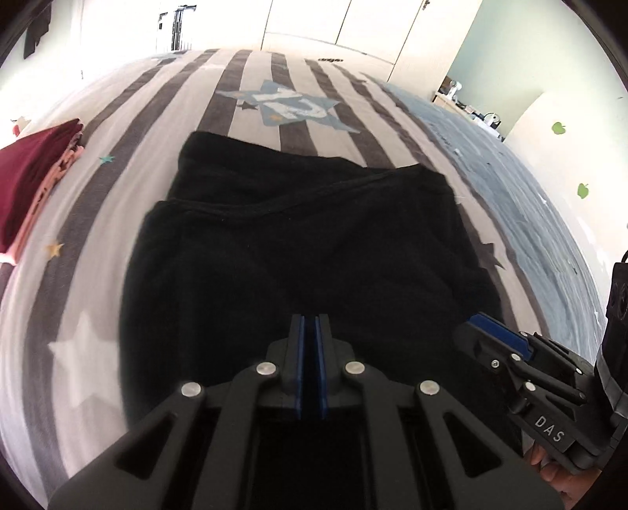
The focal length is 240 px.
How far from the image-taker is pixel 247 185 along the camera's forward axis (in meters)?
0.180

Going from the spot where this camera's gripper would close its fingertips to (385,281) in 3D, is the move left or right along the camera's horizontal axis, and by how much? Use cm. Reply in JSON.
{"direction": "right", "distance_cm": 5.2}

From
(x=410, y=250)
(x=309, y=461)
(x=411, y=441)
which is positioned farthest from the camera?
(x=410, y=250)

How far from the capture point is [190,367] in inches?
3.93

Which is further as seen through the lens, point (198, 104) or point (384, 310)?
point (198, 104)

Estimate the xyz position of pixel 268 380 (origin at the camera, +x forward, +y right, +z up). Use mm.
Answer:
(68, -13, -39)

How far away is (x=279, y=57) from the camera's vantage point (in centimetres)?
51.9

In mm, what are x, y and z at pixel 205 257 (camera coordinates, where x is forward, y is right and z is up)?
(129, -59, -1)

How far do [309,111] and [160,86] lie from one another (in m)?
0.285

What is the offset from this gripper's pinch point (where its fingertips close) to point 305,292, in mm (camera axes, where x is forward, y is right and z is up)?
(11, -2, 13)

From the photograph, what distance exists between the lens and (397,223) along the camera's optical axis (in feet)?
0.606

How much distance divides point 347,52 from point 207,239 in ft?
4.665

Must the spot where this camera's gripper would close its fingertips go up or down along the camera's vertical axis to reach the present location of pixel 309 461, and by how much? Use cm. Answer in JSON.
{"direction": "down", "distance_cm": 7.0}

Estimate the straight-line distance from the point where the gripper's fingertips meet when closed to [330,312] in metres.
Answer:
0.015

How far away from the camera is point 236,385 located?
0.208 feet

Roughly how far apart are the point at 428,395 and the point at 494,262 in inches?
10.76

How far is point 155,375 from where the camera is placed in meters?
0.093

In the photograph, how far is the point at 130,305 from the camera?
4.15 inches

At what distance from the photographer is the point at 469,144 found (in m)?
0.523

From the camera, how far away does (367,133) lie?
1.074ft

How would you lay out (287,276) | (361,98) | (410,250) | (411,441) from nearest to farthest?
1. (411,441)
2. (287,276)
3. (410,250)
4. (361,98)

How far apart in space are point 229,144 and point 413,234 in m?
0.180

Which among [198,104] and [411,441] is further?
[198,104]

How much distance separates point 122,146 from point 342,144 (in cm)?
27.3

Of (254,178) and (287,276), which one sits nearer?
(287,276)

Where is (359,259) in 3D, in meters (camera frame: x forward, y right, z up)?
(0.162, 0.034, -0.003)

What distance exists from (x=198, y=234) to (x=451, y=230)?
21.8 cm
